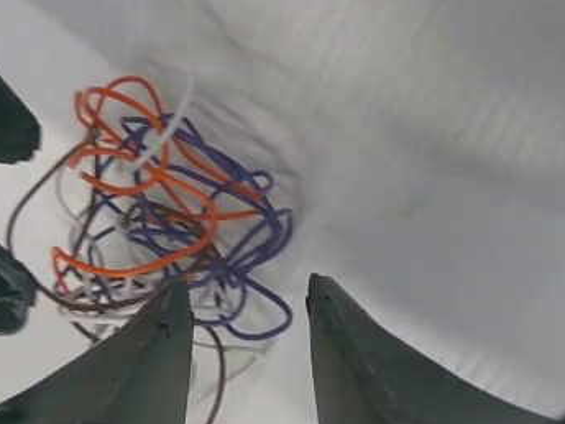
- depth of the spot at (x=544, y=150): 16.5 cm.
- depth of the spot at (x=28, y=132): 16.8 cm.
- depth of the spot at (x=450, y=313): 18.0 cm.
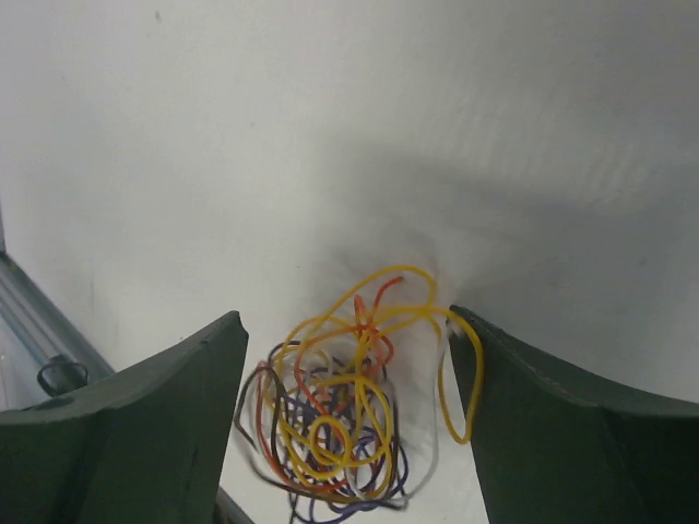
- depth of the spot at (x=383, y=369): 17.6 cm.
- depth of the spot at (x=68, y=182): 33.1 cm.
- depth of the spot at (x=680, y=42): 10.2 cm.
